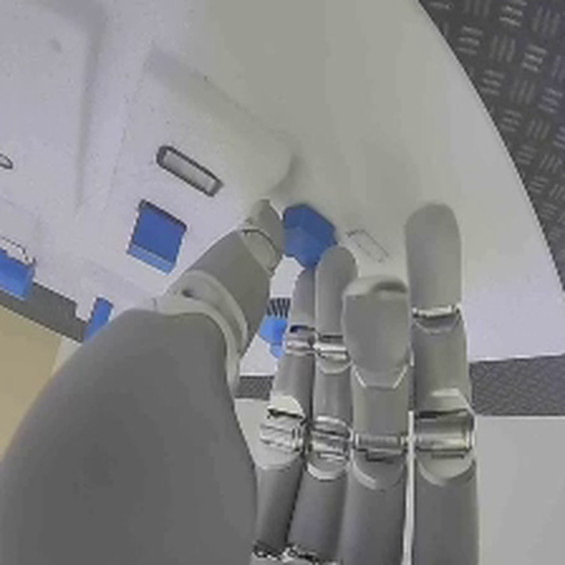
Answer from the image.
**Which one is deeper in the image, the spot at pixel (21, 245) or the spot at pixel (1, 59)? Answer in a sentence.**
For the spot at pixel (1, 59) versus the spot at pixel (21, 245), the deeper object is the spot at pixel (21, 245).

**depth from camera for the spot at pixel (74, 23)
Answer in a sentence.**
From the viewpoint of this photo, the spot at pixel (74, 23) is 2.9in away.

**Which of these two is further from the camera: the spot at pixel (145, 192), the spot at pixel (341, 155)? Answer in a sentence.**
Between the spot at pixel (341, 155) and the spot at pixel (145, 192), the one that lies farther from the camera is the spot at pixel (145, 192).

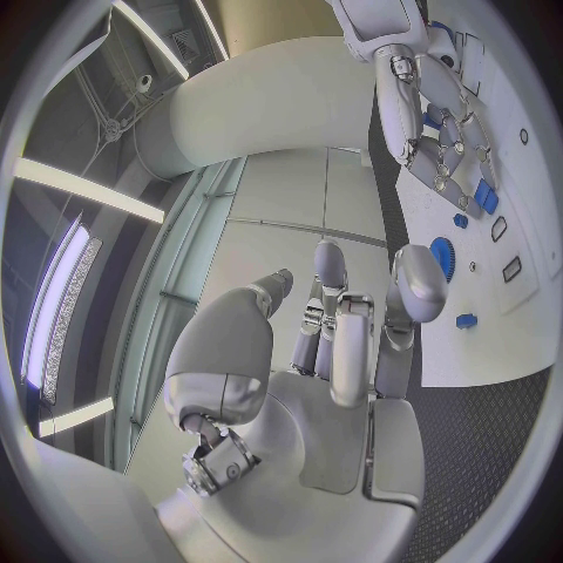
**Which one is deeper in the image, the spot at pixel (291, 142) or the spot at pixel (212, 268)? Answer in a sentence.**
For the spot at pixel (212, 268) versus the spot at pixel (291, 142), the deeper object is the spot at pixel (212, 268).

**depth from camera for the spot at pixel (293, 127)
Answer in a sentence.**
From the viewpoint of this photo, the spot at pixel (293, 127) is 38.2in away.

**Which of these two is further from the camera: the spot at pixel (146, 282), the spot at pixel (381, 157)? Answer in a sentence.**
Between the spot at pixel (381, 157) and the spot at pixel (146, 282), the one that lies farther from the camera is the spot at pixel (146, 282).

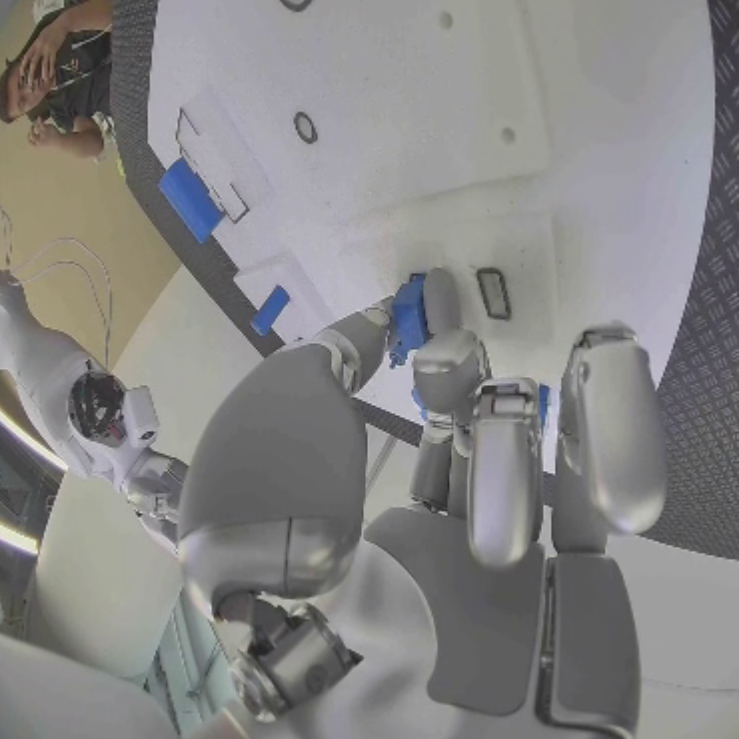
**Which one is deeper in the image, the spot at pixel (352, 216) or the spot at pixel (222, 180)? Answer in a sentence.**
For the spot at pixel (222, 180) versus the spot at pixel (352, 216), the deeper object is the spot at pixel (222, 180).

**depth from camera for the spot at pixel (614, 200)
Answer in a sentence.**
From the viewpoint of this photo, the spot at pixel (614, 200) is 2.2in away.

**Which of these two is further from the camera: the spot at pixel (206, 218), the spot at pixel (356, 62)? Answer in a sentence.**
Between the spot at pixel (356, 62) and the spot at pixel (206, 218), the one that lies farther from the camera is the spot at pixel (206, 218).

